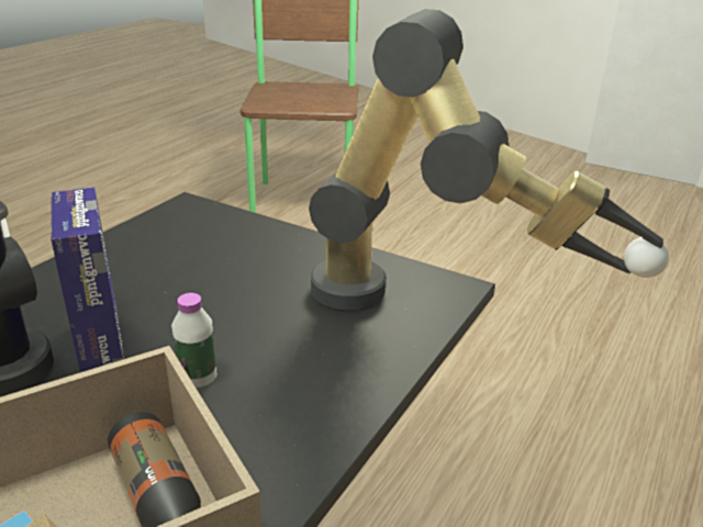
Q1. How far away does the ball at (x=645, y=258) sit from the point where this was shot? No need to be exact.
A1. 36 in.

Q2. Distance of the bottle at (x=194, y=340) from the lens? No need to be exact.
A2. 36 in.

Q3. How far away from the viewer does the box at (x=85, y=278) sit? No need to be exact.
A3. 35 in.

